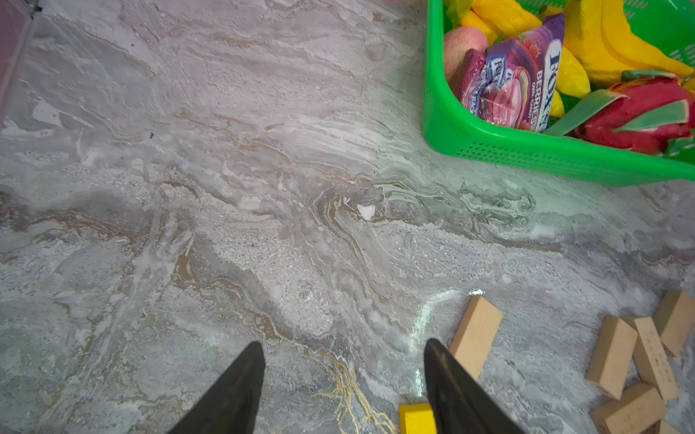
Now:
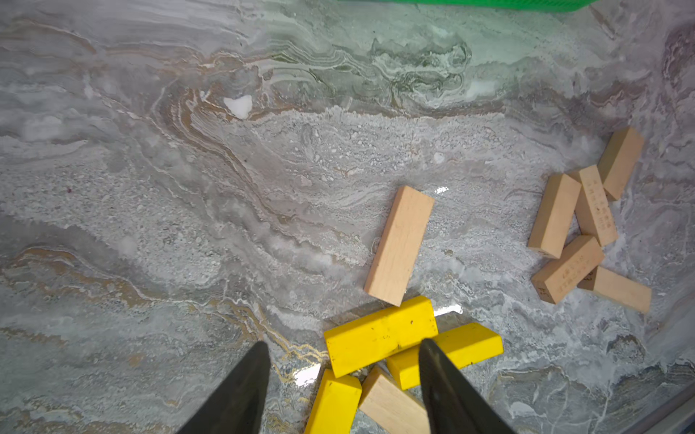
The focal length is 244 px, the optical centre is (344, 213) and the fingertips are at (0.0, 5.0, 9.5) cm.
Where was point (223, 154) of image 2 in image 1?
[350, 241]
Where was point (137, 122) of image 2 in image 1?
[302, 209]
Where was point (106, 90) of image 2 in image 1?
[290, 186]
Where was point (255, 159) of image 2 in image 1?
[370, 249]
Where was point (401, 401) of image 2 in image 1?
out of view
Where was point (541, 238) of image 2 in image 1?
[599, 374]
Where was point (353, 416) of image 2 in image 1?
out of view
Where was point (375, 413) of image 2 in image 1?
out of view
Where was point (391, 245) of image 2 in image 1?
[465, 344]
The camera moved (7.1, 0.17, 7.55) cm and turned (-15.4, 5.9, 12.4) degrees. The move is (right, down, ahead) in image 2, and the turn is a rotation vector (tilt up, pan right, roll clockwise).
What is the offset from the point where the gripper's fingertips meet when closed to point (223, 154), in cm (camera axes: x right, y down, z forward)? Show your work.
Same point in image 1: (350, 241)
Lens distortion: small
With the camera's turn undone = (350, 241) rotated by (15.4, -5.9, -12.4) degrees = (324, 176)
Parallax in x = 324 − 223 = 101 px
Pixels from centre = 324 − 344 = -20 px
Depth = (focal length × move right − pixels from centre × move ahead) / parallax = (244 × 7.1 − (-20) × 7.55) / 101 = (1732.4 − (-151)) / 101 = 1883.4 / 101 = 18.6 cm
Right of the camera ≈ -9.2 cm
Down from the camera ≈ -4.2 cm
From the fingertips = (right, down, depth) − fingertips = (-9.2, -4.2, 18.6) − (0.0, 5.0, 9.5) = (-9.2, -9.2, 9.1) cm
If I closed now, would that point be between the fingertips? no
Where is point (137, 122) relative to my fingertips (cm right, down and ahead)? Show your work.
Same point in image 1: (302, 209)
Lens distortion: small
With the camera's turn undone = (302, 209) rotated by (15.4, -5.9, -12.4) degrees = (266, 154)
Parallax in x = 266 − 137 = 129 px
Pixels from centre = 266 − 344 = -78 px
Depth = (focal length × move right − pixels from centre × move ahead) / parallax = (244 × 7.1 − (-78) × 7.55) / 129 = (1732.4 − (-588.9)) / 129 = 2321.3 / 129 = 18.0 cm
Right of the camera ≈ -15.3 cm
Down from the camera ≈ -6.3 cm
From the fingertips = (right, down, depth) − fingertips = (-15.3, -6.3, 18.0) − (0.0, 5.0, 9.5) = (-15.3, -11.3, 8.5) cm
If I closed now, would that point be between the fingertips? no
